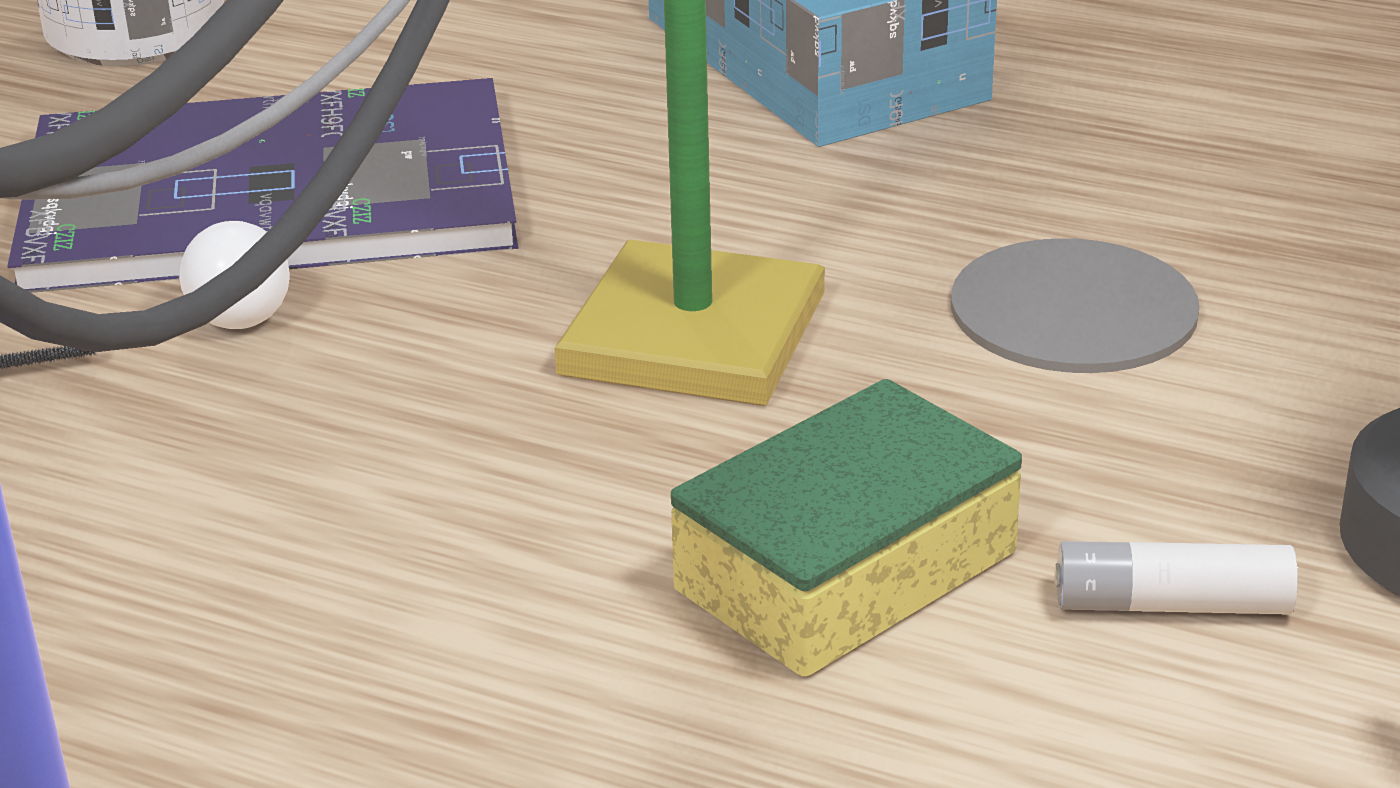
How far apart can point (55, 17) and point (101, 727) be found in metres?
0.48

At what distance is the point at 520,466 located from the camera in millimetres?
779

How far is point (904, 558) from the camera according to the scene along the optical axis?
0.69 m

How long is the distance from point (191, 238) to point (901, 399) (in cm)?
31.0

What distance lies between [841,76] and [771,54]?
0.133 feet

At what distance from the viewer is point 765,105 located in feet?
3.29

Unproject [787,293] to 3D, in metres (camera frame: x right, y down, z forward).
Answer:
(0.032, -0.037, 0.842)

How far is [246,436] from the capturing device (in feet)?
2.62

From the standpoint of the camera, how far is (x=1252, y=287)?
868 mm

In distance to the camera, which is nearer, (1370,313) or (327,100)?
(1370,313)

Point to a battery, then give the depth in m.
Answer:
[1176, 577], 0.693 m

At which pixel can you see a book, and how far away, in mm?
[379,216], 904 mm

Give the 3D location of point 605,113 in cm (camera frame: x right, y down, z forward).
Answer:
(-4.1, -12.2, 100.4)

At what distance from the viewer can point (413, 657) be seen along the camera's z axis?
69.6 cm

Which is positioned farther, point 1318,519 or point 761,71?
point 761,71

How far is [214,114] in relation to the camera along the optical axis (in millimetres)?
983

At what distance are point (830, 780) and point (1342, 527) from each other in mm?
196

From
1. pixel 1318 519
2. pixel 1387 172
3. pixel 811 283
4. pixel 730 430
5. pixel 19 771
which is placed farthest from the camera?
pixel 1387 172

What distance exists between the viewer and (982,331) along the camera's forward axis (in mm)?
838
